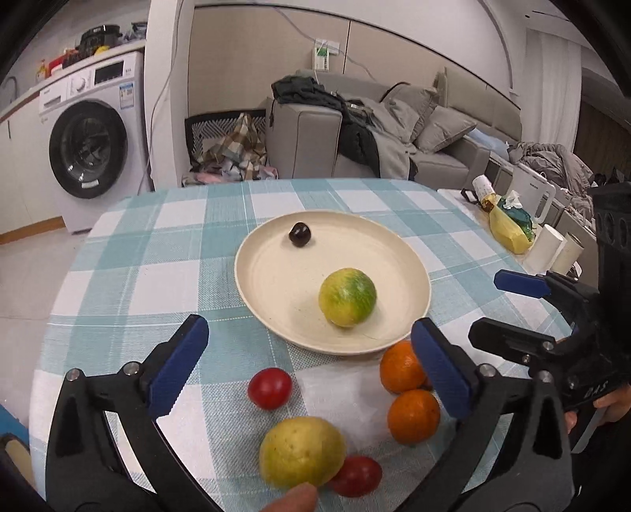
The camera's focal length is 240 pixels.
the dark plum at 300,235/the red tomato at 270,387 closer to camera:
red tomato
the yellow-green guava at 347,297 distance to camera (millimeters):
179
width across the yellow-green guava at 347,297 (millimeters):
47
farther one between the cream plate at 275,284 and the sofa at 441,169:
sofa
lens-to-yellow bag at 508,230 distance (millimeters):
481
